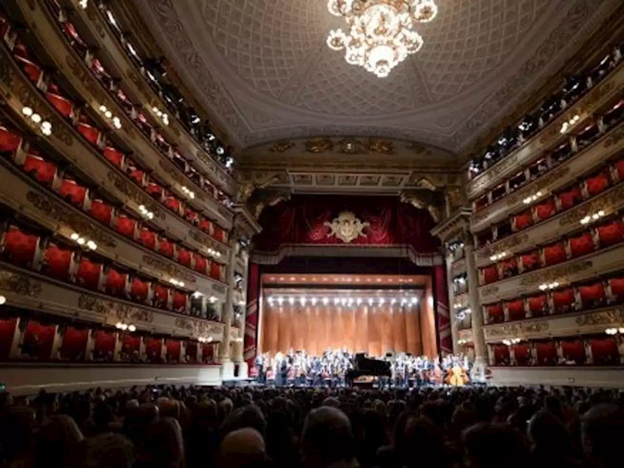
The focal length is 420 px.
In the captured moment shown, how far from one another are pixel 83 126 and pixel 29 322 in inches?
218

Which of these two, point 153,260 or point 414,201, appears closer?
point 153,260

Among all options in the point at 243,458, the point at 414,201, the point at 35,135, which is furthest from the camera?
the point at 414,201

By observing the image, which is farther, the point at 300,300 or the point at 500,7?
the point at 300,300

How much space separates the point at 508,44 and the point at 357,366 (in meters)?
13.1

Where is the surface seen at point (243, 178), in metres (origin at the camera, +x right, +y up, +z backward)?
(-3.53, 2.86, -21.73)

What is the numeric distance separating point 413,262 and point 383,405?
66.5 ft

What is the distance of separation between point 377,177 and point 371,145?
5.67ft

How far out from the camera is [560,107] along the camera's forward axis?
618 inches

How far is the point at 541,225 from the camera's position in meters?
16.0

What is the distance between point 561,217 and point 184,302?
14.4 m

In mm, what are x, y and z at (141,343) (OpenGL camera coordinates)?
(-5590, -3591, -13922)

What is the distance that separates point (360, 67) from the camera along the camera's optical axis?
17.0 meters

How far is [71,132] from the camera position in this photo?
10523 mm

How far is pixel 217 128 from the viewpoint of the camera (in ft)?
65.5

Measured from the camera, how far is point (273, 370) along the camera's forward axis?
2173 cm

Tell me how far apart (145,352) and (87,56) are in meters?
9.14

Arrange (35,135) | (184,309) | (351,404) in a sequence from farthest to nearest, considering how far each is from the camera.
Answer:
(184,309), (35,135), (351,404)

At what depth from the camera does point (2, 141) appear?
8.95 metres

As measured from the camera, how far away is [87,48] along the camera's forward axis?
11734 millimetres

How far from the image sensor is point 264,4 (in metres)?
14.2

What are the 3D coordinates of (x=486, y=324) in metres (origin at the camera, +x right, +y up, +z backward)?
(7.71, -4.02, -18.78)

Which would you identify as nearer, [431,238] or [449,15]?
[449,15]
